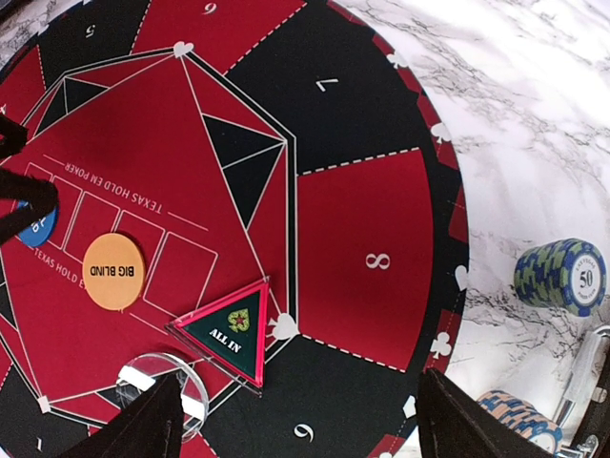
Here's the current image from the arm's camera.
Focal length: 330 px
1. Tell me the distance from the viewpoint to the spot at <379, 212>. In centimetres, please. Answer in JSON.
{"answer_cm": 18.7}
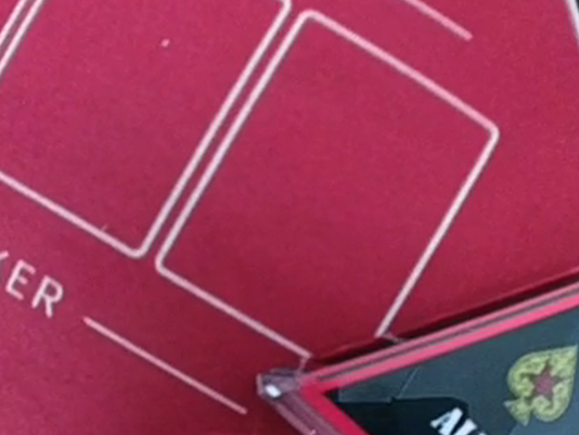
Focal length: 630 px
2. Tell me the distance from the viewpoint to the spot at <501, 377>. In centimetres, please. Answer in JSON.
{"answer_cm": 9.2}
